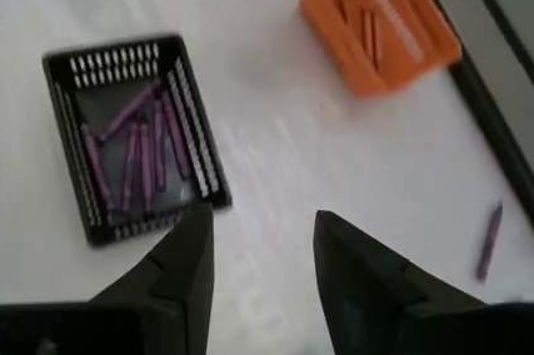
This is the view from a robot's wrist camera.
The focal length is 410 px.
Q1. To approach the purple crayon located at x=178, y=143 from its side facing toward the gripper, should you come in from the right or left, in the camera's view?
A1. Right.

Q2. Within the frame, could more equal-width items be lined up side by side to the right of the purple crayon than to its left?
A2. Yes.

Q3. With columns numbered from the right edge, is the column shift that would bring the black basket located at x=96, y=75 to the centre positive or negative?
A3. Negative.

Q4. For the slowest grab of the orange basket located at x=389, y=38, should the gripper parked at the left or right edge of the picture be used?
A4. Left.

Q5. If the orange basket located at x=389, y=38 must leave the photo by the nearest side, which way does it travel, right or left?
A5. Right.

